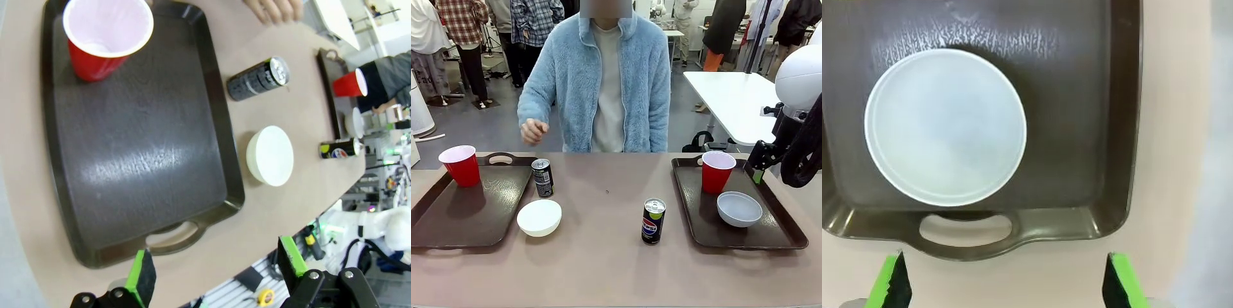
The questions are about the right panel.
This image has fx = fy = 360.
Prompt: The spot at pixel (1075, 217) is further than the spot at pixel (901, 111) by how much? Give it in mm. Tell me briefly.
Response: Close to 51 millimeters.

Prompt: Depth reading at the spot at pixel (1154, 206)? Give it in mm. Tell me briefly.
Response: Roughly 329 millimeters.

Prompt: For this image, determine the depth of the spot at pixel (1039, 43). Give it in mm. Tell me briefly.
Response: The camera is 273 millimeters from the spot at pixel (1039, 43).

